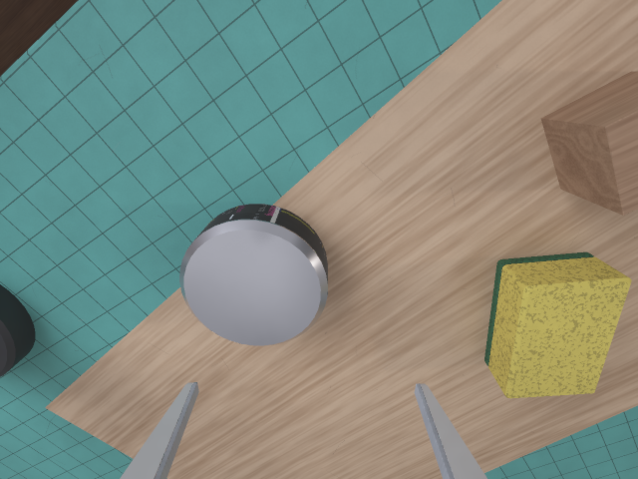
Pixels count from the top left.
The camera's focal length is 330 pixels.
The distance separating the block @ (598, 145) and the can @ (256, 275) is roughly 17.3 cm.
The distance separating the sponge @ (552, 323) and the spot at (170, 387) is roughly 27.6 cm.
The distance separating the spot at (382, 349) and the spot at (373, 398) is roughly 5.2 cm.
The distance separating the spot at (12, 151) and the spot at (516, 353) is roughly 32.2 cm.
